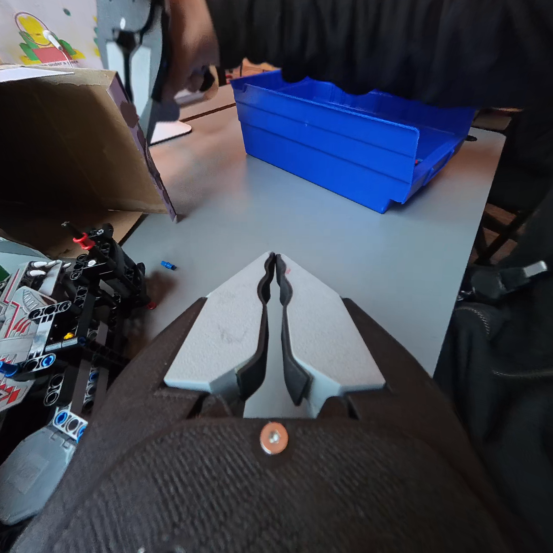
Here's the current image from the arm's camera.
> Depth comparison between the small blue pin at (168,265) and the grey table at (299,239): which is farther?
The grey table.
> depth of the blue bin at (344,144)
About 10.7 inches from the camera.
> What depth does the camera see the open box at (75,144) at?
The camera is 9.1 inches from the open box at (75,144).
